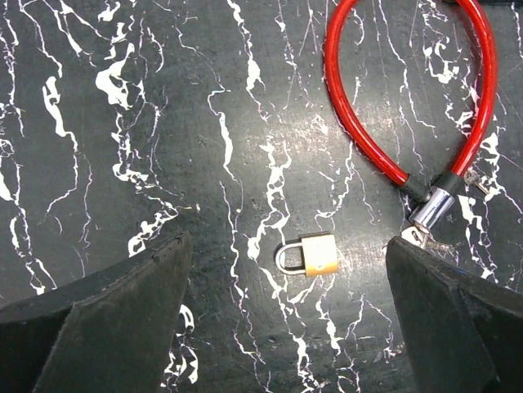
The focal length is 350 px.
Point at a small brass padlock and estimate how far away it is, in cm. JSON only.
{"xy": [317, 245], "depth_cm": 33.1}
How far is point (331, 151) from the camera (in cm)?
34.0
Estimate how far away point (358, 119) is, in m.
0.341
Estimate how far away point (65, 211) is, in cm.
31.3
